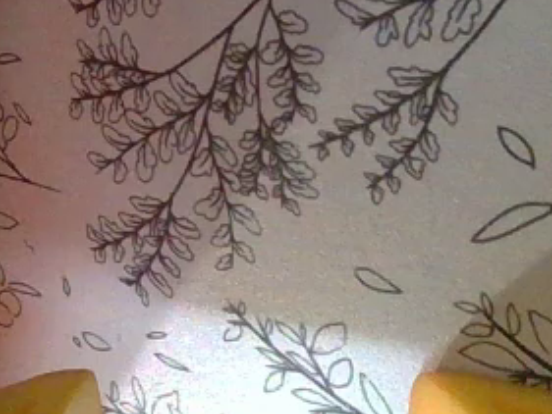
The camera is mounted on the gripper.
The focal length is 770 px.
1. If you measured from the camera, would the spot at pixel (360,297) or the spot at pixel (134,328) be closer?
The spot at pixel (360,297).
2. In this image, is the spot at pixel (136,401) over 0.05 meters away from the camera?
Yes.
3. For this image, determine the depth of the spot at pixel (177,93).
~0.093 meters.
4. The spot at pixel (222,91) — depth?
~0.090 meters.
